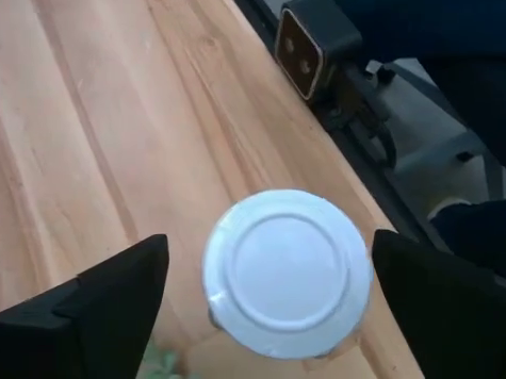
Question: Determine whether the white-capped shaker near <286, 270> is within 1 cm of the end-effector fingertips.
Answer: no

